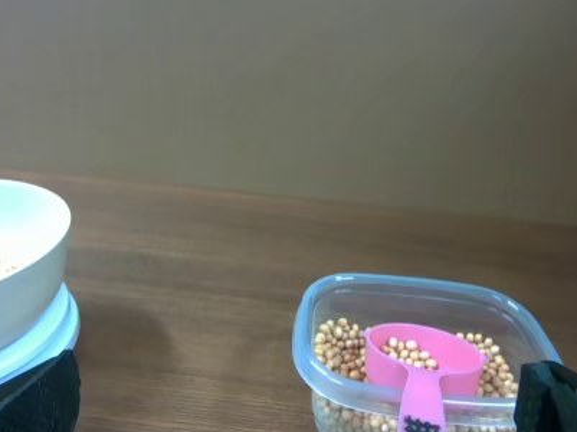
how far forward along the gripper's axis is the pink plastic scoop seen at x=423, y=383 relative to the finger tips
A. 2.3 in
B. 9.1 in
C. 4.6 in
C. 4.6 in

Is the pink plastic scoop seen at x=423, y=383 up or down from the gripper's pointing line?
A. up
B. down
B. down

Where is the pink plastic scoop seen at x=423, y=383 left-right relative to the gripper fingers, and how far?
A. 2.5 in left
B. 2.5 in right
B. 2.5 in right

